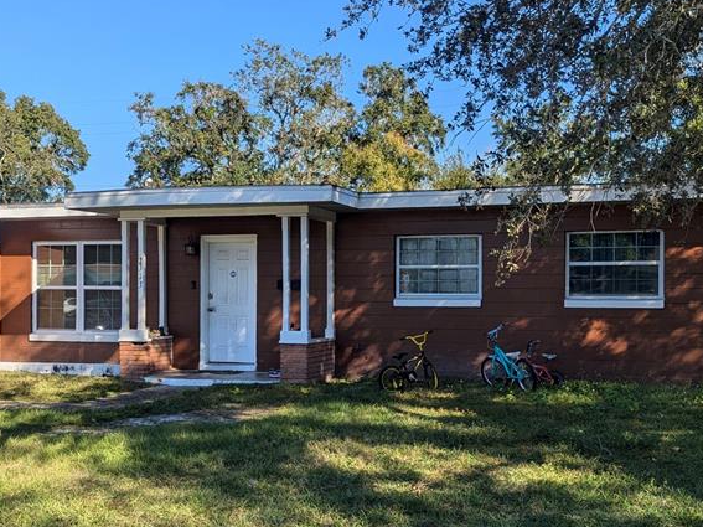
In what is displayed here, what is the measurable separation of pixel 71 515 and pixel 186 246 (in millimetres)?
8394

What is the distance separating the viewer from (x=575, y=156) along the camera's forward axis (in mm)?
6967

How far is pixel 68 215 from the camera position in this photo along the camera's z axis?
1362 cm

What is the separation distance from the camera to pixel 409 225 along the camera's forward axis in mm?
12788

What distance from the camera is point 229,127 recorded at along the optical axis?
3240 cm

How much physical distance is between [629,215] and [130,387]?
7.80 m

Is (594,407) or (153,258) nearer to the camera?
(594,407)

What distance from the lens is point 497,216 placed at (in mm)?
12289

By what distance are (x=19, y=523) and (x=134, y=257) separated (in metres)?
8.65

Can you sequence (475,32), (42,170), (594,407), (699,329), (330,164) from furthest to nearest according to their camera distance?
(42,170)
(330,164)
(699,329)
(594,407)
(475,32)

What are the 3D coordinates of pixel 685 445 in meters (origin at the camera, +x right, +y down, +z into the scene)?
(3.11, 1.70, 7.43)

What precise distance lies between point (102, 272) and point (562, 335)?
7.75 meters

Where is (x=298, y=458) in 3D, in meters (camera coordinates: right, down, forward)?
(-0.46, 1.67, 6.83)

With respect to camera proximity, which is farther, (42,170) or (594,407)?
(42,170)

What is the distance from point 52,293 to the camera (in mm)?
13970

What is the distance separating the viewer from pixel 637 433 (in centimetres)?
797

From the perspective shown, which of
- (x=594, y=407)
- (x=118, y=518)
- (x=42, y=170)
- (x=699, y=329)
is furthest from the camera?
(x=42, y=170)

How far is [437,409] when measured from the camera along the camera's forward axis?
9646 millimetres

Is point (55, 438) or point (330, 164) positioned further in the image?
point (330, 164)

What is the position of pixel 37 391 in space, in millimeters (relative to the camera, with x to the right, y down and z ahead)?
(-4474, 1824, 11358)

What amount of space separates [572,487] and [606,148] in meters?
2.88

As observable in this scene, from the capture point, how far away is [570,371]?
1208 centimetres

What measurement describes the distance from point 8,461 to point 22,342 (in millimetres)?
7754
